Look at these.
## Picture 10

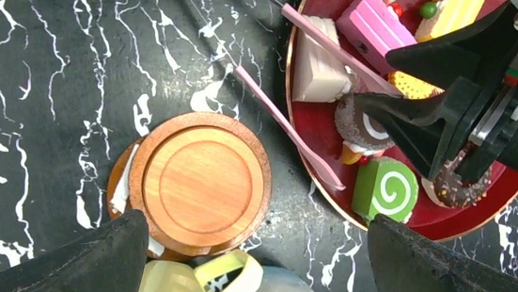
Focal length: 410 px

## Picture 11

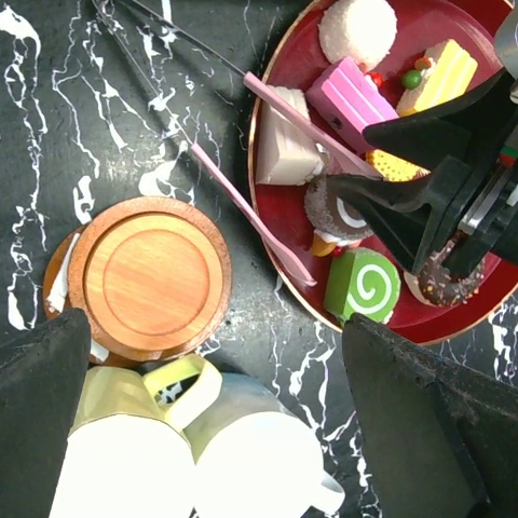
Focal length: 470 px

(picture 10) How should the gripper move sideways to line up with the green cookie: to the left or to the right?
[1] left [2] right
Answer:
2
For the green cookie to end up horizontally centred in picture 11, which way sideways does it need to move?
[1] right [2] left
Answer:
2
